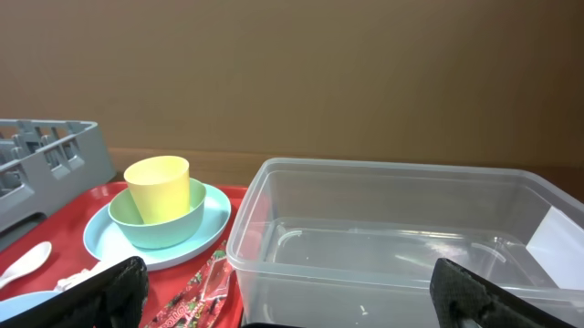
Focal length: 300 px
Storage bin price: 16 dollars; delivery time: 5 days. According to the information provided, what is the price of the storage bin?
16 dollars

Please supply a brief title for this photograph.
Clear Bin Beside Colourful Tableware

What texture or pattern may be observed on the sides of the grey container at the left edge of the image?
The sides of the grey container have rows of slatted openings.

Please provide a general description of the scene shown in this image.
A large, empty, translucent plastic bin stands on the right, in front of a plain brown background. To its left, a yellow cup rests in a pale green bowl on a light blue plate, with a white spoon and a grey slatted container nearby on a red surface. Two dark gripper fingers are visible at the lower edge of the image.

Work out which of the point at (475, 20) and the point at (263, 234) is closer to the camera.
The point at (263, 234).

